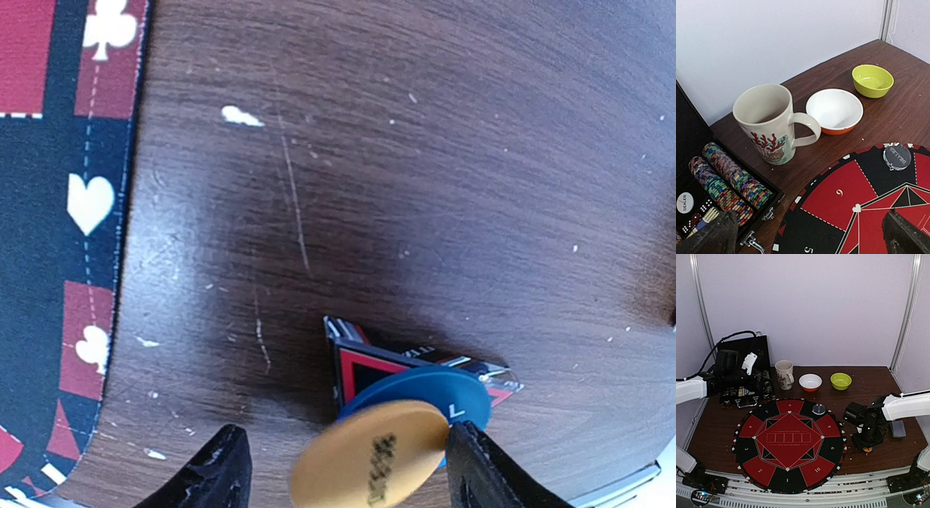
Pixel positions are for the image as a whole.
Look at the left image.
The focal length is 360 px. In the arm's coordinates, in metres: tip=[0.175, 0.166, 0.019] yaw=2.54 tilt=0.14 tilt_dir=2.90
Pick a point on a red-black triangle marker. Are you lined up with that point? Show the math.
Red-black triangle marker: at (364, 370)
Going straight down, the gripper lands at: (348, 444)
Error right in the image ≈ 0.005 m
Error up in the image ≈ 0.024 m
Image right, in the arm's axes = (cos(yaw), sin(yaw)) = (cos(2.54), sin(2.54)) = (-0.824, 0.566)
Image up, in the arm's axes = (-sin(yaw), cos(yaw)) = (-0.566, -0.824)
Move = error right × image right + error up × image up = 0.005 × (-0.824, 0.566) + 0.024 × (-0.566, -0.824) = (-0.018, -0.017) m
Target = tip + move = (0.175, 0.166) + (-0.018, -0.017) = (0.157, 0.149) m
Distance to move = √((-0.018)² + (-0.017)²) = 0.025 m
Lined up (within 0.02 m)? 0.025 ≥ 0.02, so no
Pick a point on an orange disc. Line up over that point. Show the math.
Orange disc: at (370, 457)
Going straight down, the gripper lands at: (348, 444)
Error right in the image ≈ 0.004 m
Error up in the image ≈ 0.006 m (measured in the arm's xy plane; from this camera angle, the point appears below the landing spot)
Image right, in the arm's axes = (cos(yaw), sin(yaw)) = (cos(2.54), sin(2.54)) = (-0.824, 0.566)
Image up, in the arm's axes = (-sin(yaw), cos(yaw)) = (-0.566, -0.824)
Move = error right × image right + error up × image up = 0.004 × (-0.824, 0.566) + 0.006 × (-0.566, -0.824) = (-0.007, -0.003) m
Target = tip + move = (0.175, 0.166) + (-0.007, -0.003) = (0.168, 0.163) m
Distance to move = √((-0.007)² + (-0.003)²) = 0.008 m
Lined up before moving (within 0.02 m)? 0.008 < 0.02, so yes
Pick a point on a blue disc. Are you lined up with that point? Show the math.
Blue disc: at (449, 394)
Going straight down, the gripper lands at: (348, 444)
Error right in the image ≈ 0.028 m
Error up in the image ≈ 0.016 m
Image right, in the arm's axes = (cos(yaw), sin(yaw)) = (cos(2.54), sin(2.54)) = (-0.824, 0.566)
Image up, in the arm's axes = (-sin(yaw), cos(yaw)) = (-0.566, -0.824)
Move = error right × image right + error up × image up = 0.028 × (-0.824, 0.566) + 0.016 × (-0.566, -0.824) = (-0.032, 0.003) m
Target = tip + move = (0.175, 0.166) + (-0.032, 0.003) = (0.143, 0.169) m
Distance to move = √((-0.032)² + 0.003²) = 0.032 m
Lined up (within 0.02 m)? 0.032 ≥ 0.02, so no
